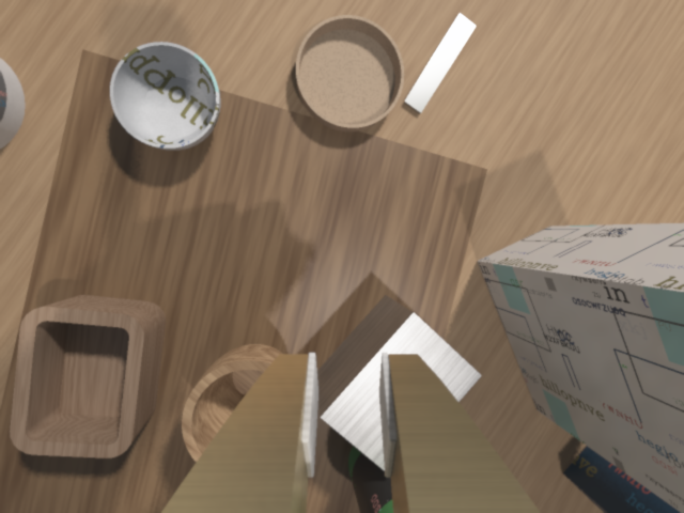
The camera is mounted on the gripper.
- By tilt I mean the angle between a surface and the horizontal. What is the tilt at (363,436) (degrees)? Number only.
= 0
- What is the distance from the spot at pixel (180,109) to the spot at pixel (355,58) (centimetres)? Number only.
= 11
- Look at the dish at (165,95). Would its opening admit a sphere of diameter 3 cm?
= Yes
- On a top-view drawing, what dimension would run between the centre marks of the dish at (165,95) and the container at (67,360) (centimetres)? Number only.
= 16
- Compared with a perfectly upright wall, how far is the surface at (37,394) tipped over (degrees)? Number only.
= 0
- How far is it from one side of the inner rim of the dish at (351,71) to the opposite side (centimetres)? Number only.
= 6
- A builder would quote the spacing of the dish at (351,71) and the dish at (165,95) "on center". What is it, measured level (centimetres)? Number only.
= 10
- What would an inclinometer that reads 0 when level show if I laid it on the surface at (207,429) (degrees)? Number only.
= 86
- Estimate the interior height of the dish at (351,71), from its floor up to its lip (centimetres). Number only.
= 1
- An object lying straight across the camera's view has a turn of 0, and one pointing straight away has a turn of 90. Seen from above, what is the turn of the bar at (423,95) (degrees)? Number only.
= 58
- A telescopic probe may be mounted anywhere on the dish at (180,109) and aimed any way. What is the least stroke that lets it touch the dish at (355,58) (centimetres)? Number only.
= 4
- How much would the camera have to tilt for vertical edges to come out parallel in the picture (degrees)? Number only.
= 81
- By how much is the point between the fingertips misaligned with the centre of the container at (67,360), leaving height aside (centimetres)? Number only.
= 13
